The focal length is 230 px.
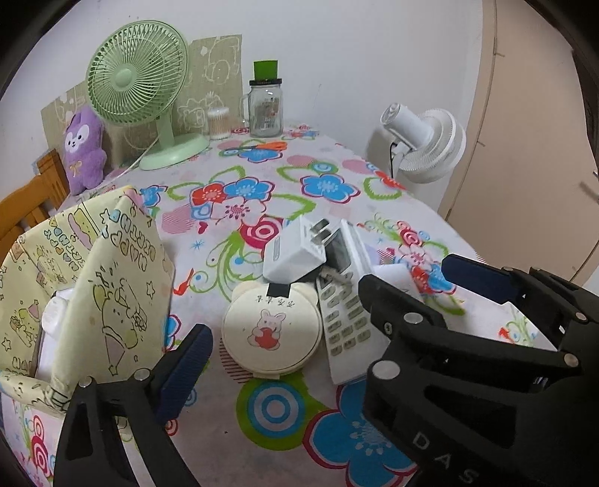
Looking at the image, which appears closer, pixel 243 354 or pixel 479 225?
pixel 243 354

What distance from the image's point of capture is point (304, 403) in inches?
5.14

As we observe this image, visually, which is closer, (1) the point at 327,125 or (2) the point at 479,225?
(1) the point at 327,125

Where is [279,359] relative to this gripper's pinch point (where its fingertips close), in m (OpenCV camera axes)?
(-0.015, 0.030, 0.014)

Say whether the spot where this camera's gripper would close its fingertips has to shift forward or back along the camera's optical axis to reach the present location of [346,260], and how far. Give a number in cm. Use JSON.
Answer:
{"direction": "forward", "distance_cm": 3.2}

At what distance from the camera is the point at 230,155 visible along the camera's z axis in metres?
0.398

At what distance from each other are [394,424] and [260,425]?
0.355 feet

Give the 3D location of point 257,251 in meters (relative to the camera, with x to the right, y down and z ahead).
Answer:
(-0.043, -0.010, 0.222)

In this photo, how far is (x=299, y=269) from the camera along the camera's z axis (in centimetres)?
17.8

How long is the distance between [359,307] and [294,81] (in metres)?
0.650

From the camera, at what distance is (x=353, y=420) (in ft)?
0.400

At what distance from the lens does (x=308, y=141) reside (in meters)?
0.450

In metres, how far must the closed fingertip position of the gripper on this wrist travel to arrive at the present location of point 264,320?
0.043

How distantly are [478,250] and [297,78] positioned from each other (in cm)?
115.9

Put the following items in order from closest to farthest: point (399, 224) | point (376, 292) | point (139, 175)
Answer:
point (376, 292)
point (399, 224)
point (139, 175)

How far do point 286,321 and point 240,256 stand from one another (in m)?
0.087

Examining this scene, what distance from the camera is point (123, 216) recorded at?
0.373ft

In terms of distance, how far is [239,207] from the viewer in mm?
273

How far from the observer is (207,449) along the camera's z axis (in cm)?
10.3

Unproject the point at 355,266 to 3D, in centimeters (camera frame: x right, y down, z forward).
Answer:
(3.6, 0.3, 15.4)

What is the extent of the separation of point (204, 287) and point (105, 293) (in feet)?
0.352

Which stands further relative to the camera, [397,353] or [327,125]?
[327,125]

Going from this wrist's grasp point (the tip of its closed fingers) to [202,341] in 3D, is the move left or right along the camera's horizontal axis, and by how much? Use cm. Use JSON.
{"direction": "left", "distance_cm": 4.7}

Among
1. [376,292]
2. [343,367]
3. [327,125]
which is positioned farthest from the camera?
[327,125]

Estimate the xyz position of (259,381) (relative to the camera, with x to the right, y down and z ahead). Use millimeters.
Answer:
(-28, 81, 140)

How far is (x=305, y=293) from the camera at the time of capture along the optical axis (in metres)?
0.181

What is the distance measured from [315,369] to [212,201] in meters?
0.242
